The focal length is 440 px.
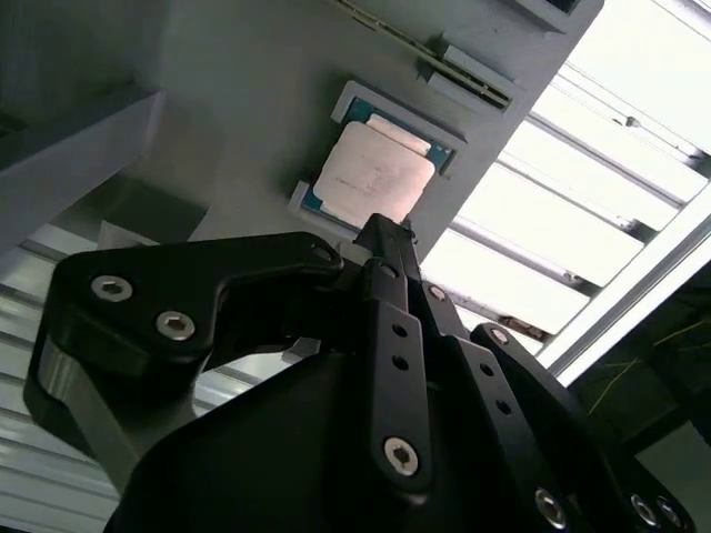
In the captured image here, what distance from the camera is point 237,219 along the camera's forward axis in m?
0.218

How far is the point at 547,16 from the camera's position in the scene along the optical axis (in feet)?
0.482

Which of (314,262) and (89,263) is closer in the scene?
(89,263)

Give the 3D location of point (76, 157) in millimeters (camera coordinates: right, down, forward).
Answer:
(-90, -35, 140)

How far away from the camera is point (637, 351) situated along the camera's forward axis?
4.363 ft

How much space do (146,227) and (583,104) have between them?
19.8cm

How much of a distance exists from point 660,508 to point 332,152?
15.3 cm

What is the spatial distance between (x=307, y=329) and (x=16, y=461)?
1.241 ft

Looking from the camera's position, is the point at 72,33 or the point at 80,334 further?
the point at 72,33

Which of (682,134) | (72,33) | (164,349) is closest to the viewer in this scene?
(164,349)

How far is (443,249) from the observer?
0.231 m

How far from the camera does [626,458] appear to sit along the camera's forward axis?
88mm

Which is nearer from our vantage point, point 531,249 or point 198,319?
point 198,319

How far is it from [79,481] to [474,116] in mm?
413

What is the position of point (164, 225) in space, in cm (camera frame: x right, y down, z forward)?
(-8.3, -1.7, 19.3)

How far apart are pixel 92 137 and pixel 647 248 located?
0.257m

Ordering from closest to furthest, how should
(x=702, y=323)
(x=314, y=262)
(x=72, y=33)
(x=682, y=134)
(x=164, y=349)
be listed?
(x=164, y=349) → (x=314, y=262) → (x=72, y=33) → (x=682, y=134) → (x=702, y=323)

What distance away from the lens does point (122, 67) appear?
0.181 metres

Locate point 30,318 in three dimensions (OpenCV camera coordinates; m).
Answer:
(-0.197, 0.033, 0.265)

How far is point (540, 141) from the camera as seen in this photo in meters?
0.201

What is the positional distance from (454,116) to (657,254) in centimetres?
13.7

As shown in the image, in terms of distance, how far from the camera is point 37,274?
0.811 feet

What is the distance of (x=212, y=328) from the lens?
7.5 cm
